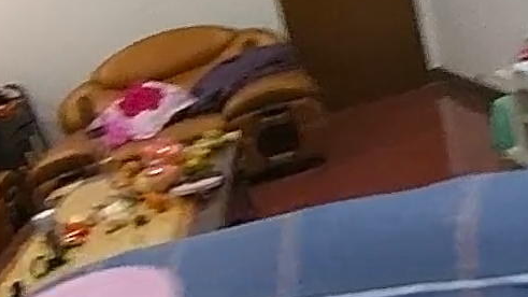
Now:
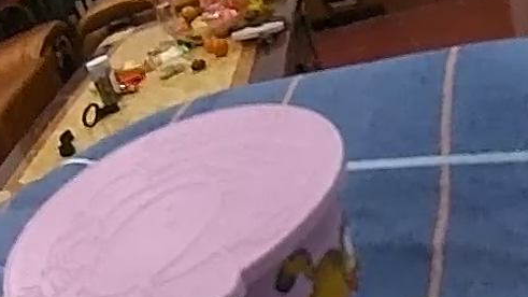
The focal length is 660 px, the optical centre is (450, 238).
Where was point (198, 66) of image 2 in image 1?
[140, 220]
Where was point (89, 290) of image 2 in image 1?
out of view
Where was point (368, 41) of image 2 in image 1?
[307, 192]
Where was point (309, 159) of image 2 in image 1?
out of view
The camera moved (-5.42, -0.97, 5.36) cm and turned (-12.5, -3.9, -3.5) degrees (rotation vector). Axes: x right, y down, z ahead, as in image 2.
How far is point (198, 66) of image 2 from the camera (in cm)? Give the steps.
In image 1: (140, 220)
Lens distortion: too large to triangulate
Depth ≈ 154.4 cm
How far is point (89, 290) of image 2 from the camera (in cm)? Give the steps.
In image 1: out of view, so can't triangulate
Depth ≈ 13.8 cm
